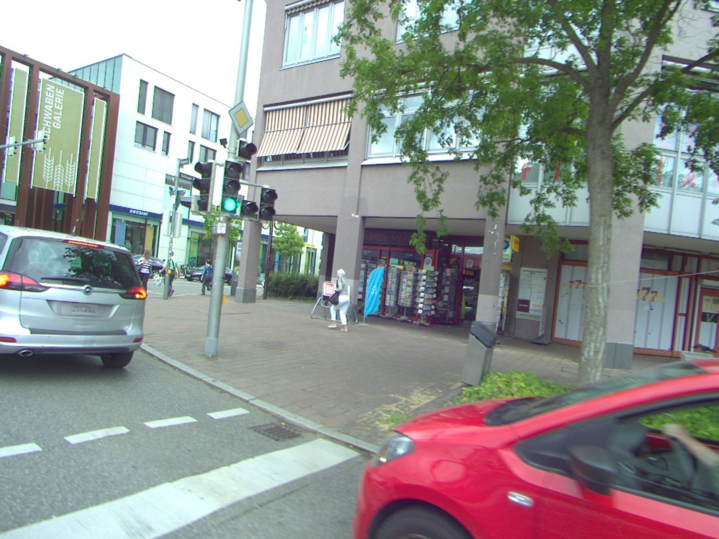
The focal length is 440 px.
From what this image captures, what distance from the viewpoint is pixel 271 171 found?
1638cm

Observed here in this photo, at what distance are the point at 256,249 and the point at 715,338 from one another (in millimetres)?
15883

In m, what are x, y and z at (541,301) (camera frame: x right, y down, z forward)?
(5.77, 0.98, 14.18)

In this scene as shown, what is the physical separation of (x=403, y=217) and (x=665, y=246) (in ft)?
26.0

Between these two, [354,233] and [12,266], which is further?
[354,233]

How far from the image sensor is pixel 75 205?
33.1m

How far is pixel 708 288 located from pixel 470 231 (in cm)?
766

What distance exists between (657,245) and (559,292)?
10.0 feet

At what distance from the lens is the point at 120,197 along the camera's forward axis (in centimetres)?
3785

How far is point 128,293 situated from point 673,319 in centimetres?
1515

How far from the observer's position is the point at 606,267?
5314mm

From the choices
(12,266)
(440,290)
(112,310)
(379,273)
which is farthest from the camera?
(440,290)

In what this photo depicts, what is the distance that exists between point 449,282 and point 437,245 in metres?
1.53

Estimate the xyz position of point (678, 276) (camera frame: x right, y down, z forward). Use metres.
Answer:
(9.79, 0.20, 13.85)

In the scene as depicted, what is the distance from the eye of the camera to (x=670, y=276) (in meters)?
13.9

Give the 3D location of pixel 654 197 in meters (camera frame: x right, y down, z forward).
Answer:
(4.89, -1.15, 7.50)

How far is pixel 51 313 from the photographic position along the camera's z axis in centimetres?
473

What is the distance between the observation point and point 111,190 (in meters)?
37.0

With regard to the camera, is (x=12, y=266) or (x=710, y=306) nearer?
(x=12, y=266)

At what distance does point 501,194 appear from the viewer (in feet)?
28.5

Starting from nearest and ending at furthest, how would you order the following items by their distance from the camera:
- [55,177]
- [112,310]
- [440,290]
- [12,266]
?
1. [12,266]
2. [112,310]
3. [440,290]
4. [55,177]

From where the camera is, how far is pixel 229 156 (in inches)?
294

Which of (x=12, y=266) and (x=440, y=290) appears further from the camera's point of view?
(x=440, y=290)
